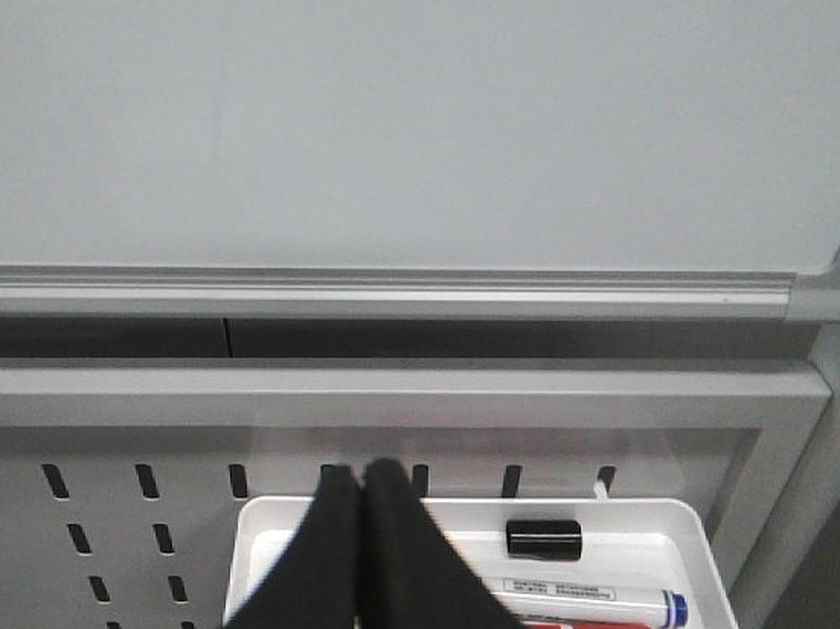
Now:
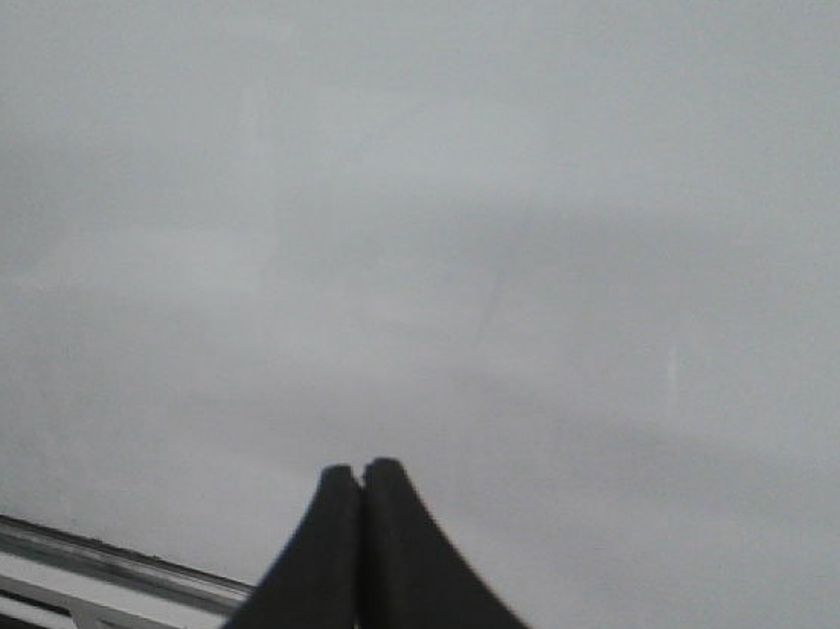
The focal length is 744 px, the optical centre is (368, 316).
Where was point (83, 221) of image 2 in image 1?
out of view
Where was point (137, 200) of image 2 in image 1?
out of view
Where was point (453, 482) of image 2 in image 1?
out of view
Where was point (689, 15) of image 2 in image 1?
out of view
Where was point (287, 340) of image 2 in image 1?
out of view
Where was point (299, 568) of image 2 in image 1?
on the gripper
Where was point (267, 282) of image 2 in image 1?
out of view
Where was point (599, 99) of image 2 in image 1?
out of view
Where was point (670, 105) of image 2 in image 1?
out of view
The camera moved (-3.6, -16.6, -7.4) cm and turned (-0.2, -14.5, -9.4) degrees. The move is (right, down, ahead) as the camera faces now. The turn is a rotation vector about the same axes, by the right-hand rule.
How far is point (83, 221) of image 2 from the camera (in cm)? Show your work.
In image 1: out of view, so can't triangulate
Depth ≈ 24.8 cm
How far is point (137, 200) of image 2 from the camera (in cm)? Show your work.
In image 1: out of view, so can't triangulate
Depth ≈ 23.5 cm
